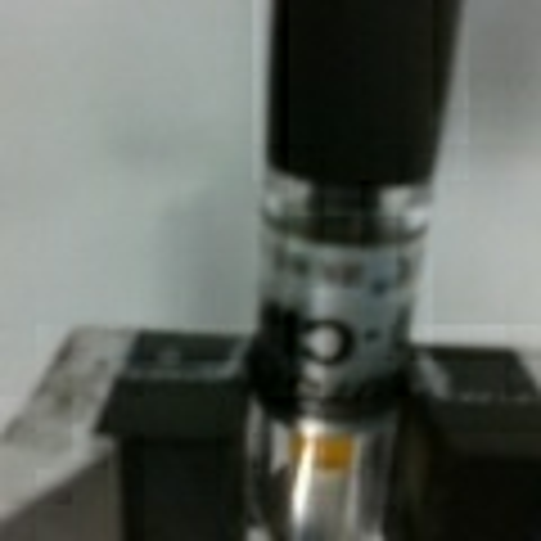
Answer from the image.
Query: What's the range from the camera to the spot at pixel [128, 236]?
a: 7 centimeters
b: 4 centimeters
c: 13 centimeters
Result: c
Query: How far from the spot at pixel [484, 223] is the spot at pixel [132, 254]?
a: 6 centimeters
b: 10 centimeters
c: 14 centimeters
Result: a
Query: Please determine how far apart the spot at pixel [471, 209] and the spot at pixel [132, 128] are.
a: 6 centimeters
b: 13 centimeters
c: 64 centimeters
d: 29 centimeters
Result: a
